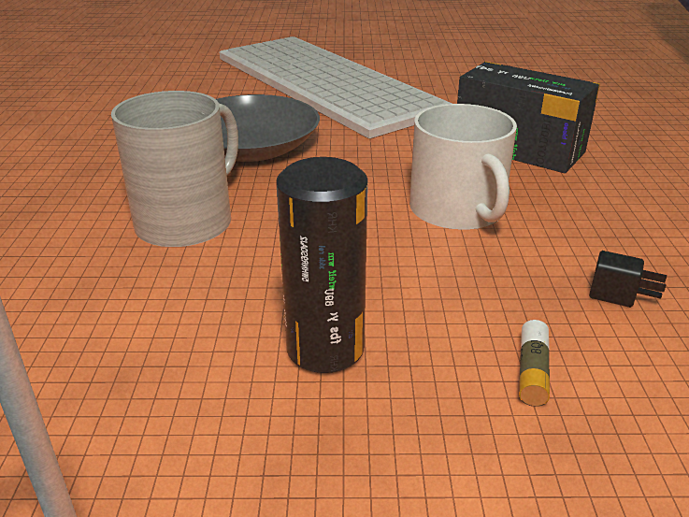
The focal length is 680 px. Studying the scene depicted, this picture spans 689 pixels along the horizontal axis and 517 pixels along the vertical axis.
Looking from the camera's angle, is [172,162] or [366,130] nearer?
[172,162]

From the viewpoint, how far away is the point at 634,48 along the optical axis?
1.056m

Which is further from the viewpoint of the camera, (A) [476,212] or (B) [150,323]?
(A) [476,212]

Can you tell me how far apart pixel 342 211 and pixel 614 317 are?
0.789 ft

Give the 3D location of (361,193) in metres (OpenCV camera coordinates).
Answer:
(0.009, -0.037, 0.382)

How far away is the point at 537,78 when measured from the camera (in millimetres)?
701

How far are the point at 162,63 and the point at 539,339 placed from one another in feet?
2.464

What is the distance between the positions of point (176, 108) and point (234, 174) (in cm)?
11.1

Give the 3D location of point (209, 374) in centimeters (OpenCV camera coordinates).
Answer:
(-8.8, 7.6, 44.6)

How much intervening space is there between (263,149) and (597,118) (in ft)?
1.365

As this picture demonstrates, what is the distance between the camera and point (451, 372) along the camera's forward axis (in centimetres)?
44.7

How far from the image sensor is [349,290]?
0.411 meters

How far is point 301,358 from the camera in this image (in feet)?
1.444

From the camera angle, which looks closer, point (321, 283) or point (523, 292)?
point (321, 283)

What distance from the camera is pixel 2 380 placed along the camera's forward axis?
22.9 centimetres

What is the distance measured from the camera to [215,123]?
1.795 ft

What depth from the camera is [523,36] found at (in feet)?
3.631
